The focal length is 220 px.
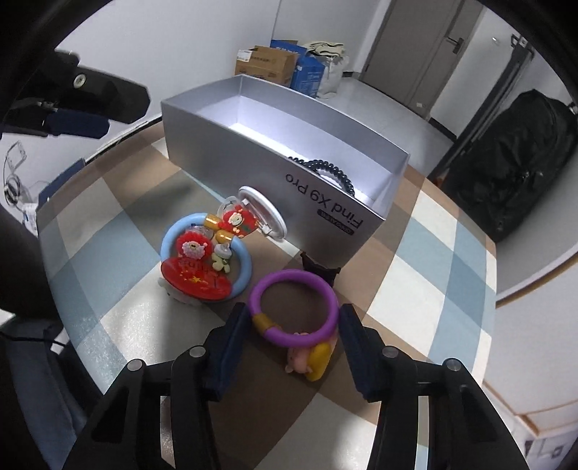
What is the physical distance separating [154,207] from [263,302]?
0.111 meters

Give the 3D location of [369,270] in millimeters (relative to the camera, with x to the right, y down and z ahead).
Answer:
(56, 14, 160)

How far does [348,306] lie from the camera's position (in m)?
0.111

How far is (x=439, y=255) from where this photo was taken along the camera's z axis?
0.187m

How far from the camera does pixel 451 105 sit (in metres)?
1.415

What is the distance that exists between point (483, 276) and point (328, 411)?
0.228m

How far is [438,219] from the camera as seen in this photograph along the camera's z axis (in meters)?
0.216

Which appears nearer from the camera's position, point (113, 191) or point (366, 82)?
point (113, 191)

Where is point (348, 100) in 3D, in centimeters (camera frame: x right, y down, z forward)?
(40.7, -114.4, 137.4)

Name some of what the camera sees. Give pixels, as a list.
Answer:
- small black charm [320, 269]
- light blue bracelet [205, 260]
- white ring [265, 213]
- purple bracelet [294, 307]

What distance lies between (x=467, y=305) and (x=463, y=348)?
1.79 inches

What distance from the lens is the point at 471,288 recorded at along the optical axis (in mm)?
177

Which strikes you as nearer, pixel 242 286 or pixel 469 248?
pixel 242 286

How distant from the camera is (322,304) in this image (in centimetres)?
13.9

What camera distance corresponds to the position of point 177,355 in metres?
0.103

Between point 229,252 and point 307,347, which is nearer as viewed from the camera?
point 307,347

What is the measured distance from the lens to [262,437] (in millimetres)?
90

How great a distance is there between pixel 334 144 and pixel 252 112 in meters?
0.097
